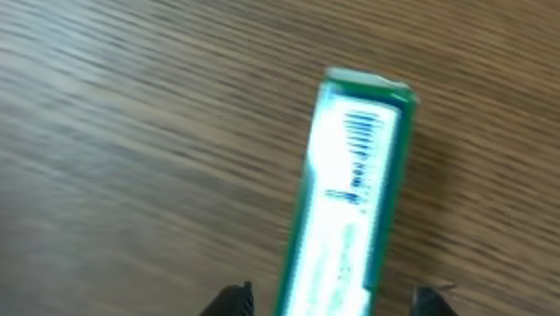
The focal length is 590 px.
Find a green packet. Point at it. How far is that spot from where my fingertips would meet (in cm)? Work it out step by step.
Where the fingertips would meet: pixel (328, 314), depth ≈ 9.5 cm
Green packet: pixel (365, 105), depth ≈ 14.7 cm
Forward = object depth - fingertip depth = 14.7 - 9.5 = 5.2 cm
Right of the fingertips ≈ 0.9 cm
Down from the fingertips ≈ -3.3 cm
Distance = sqrt(forward^2 + right^2 + down^2) = sqrt(5.2^2 + 0.9^2 + (-3.3)^2) = 6.2 cm
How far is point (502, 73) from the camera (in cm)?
18.8
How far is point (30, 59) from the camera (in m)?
0.19
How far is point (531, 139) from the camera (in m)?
0.18
